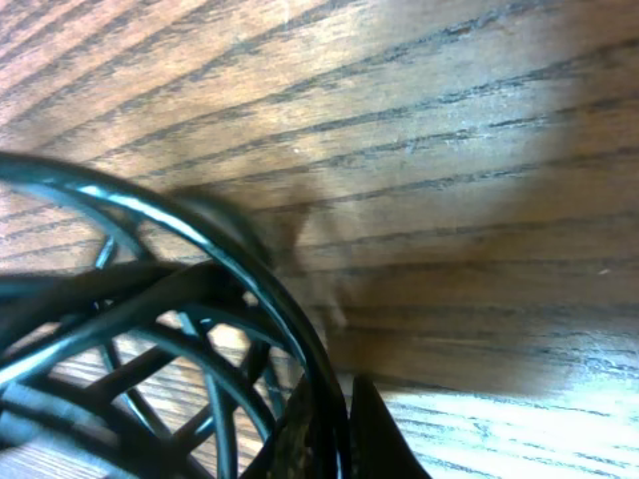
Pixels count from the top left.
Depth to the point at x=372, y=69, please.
Roughly 7.2cm.

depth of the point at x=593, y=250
Roughly 6.7cm.

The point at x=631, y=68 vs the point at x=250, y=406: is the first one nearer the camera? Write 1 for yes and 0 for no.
1

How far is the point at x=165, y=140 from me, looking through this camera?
Roughly 10.0cm.

